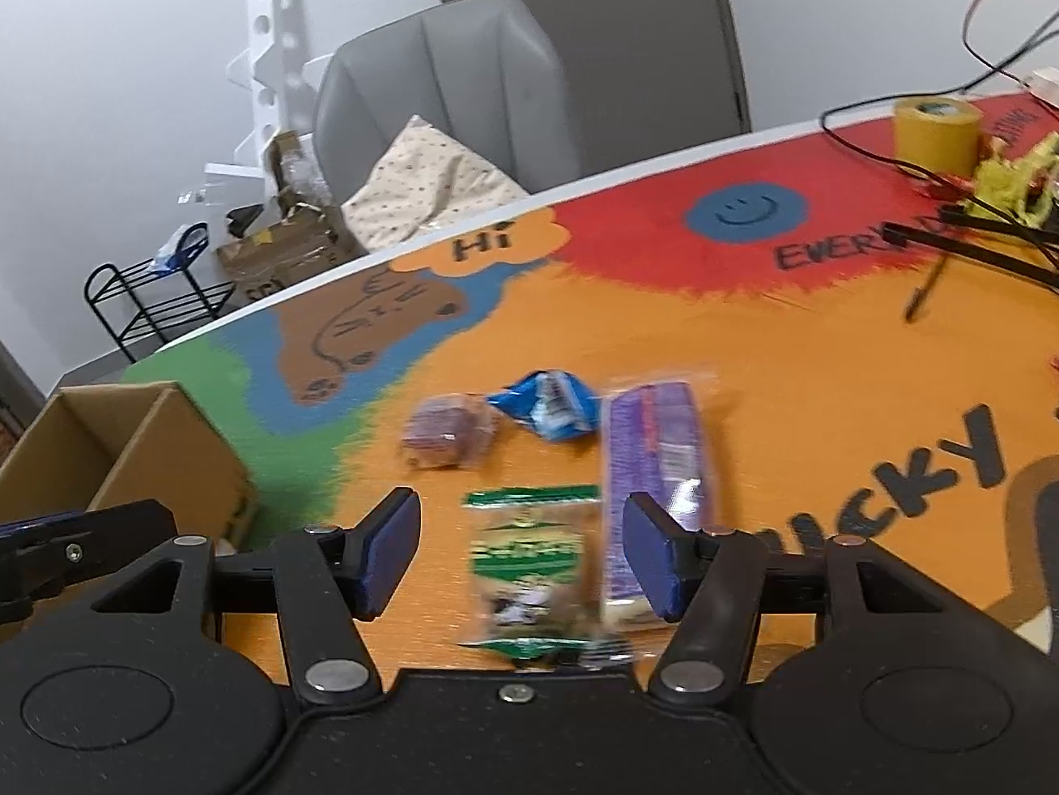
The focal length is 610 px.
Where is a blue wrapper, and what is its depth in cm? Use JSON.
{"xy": [550, 403], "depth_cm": 30.1}
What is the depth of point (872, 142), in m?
0.46
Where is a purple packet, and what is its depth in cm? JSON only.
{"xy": [657, 463], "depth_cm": 24.4}
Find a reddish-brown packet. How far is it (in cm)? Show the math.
Pixel: (447, 438)
Endpoints: (402, 434), (499, 428)
Span in the image = sqrt((499 - 402)**2 + (434 - 428)**2) = 97 px
True span ~ 5.2 cm
Depth = focal length * true span / span in the image = 610 * 5.2 / 97 = 32.7 cm
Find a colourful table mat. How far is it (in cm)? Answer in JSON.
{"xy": [783, 389], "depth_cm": 29.4}
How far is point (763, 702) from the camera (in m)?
0.05
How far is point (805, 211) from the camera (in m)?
0.41
